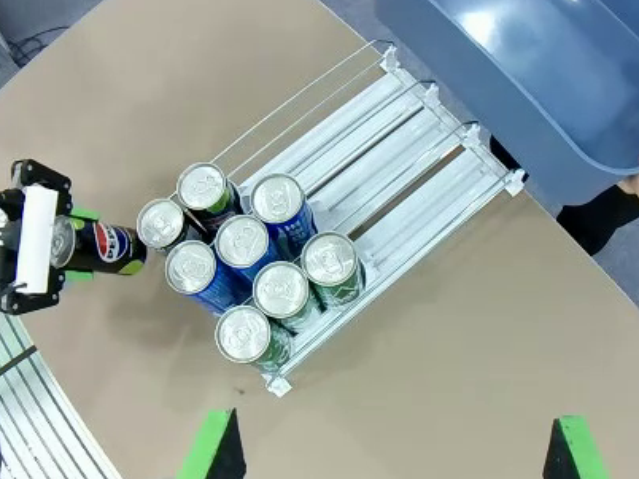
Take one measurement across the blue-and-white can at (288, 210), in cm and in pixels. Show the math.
Real size ≈ 4.5 cm
Endpoints: (267, 227), (304, 198)
Size in pixels = √((304 − 267)² + (227 − 198)²) = 47 px
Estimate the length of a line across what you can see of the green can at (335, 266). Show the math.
Real size ≈ 4.7 cm
Endpoints: (310, 280), (357, 256)
Size in pixels = √((357 − 310)² + (280 − 256)²) = 53 px
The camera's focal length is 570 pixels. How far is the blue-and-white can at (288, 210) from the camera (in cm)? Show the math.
Depth = focal length × real size ÷ size in pixels = 570 × 4.5 ÷ 47 = 54.6 cm
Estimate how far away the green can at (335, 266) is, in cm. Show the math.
Depth = focal length × real size ÷ size in pixels = 570 × 4.7 ÷ 53 = 50.5 cm
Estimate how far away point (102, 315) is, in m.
0.650
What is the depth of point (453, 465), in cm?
60.7
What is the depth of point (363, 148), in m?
0.690
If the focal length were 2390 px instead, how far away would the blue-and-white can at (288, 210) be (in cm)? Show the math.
Depth = focal length × real size ÷ size in pixels = 2390 × 4.5 ÷ 47 = 228.8 cm
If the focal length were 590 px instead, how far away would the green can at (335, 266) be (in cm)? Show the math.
Depth = focal length × real size ÷ size in pixels = 590 × 4.7 ÷ 53 = 52.3 cm
